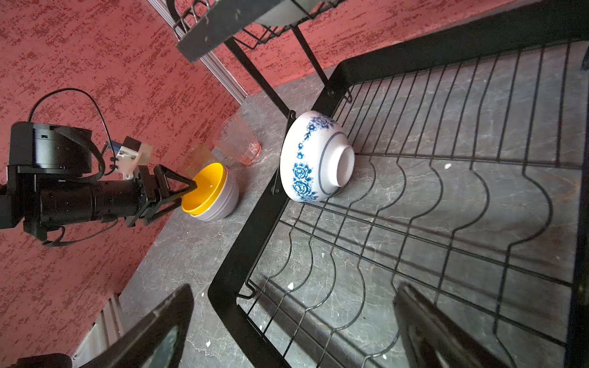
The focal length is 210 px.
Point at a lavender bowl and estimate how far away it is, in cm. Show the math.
Location: (228, 197)
Edge pixels: (205, 220), (236, 183)
Size in pixels = sqrt((236 - 205)**2 + (220 - 183)**2) = 48 px
True size ~ 9.1 cm
Depth = focal length * true size / size in pixels = 210 * 9.1 / 48 = 39.8 cm
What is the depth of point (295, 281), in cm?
27.8
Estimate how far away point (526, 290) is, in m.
0.161
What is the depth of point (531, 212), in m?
0.181
